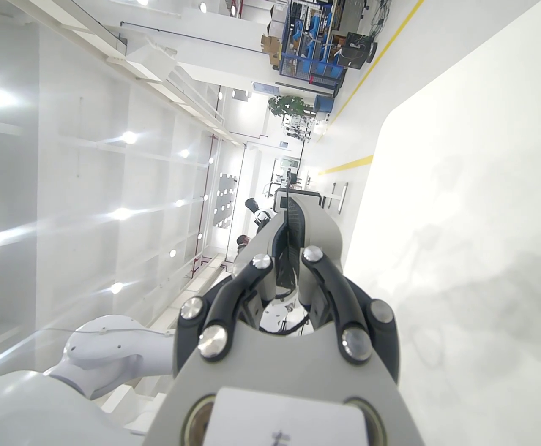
<question>Straight-line distance, the surface at 85,216 to the surface at 384,9? Round it. Reply in plain English.</question>
<answer>From the surface at 85,216 to the surface at 384,9 it is 6.0 meters.</answer>
<question>Straight-line distance, the surface at 112,278 to the surface at 176,221? Round it. Reply in plain English.</question>
<answer>From the surface at 112,278 to the surface at 176,221 it is 2.1 meters.</answer>
<question>Straight-line distance, the surface at 440,353 to the surface at 74,118? Round it. Reply in plain English.</question>
<answer>From the surface at 440,353 to the surface at 74,118 it is 5.4 meters.</answer>
<question>What depth would a depth sensor at the camera report for the surface at 99,50? Round it. Reply in plain English.</question>
<answer>Along the camera's viewing axis, the surface at 99,50 is 3.6 meters out.</answer>
<question>Less than 6 meters from the camera: is that where the surface at 85,216 is? True or false?</question>
<answer>True.</answer>
